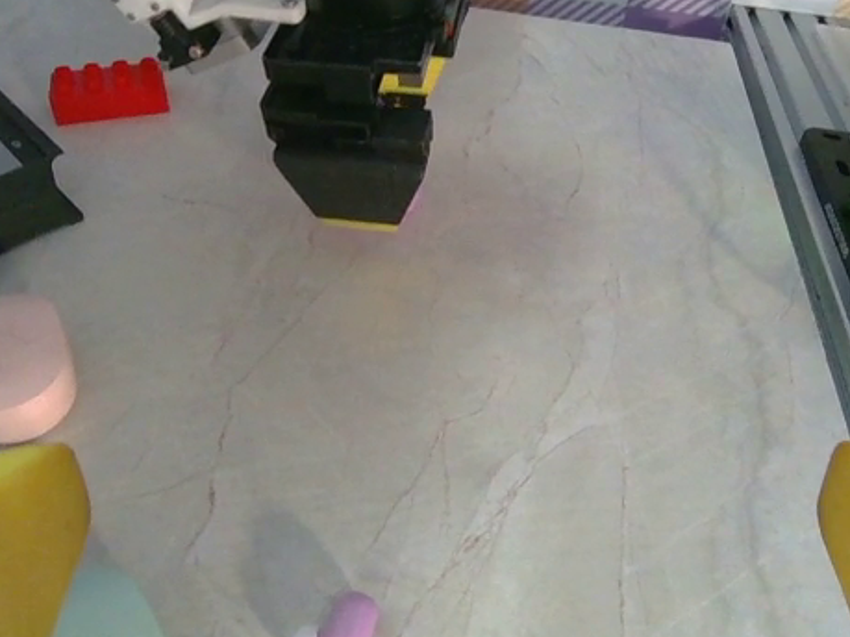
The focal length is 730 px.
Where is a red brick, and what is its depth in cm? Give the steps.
Position in the image: (108, 91)
Edge pixels: (48, 97), (166, 84)
Size in pixels = √((166 − 48)² + (97 − 84)²) = 119 px
Actual size ≈ 6.5 cm
Depth = focal length × actual size ÷ size in pixels = 730 × 6.5 ÷ 119 = 39.9 cm
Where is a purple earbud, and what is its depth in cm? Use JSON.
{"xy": [347, 626], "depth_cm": 21.0}
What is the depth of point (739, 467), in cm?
27.6
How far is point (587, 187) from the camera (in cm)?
41.0
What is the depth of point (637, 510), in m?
0.260
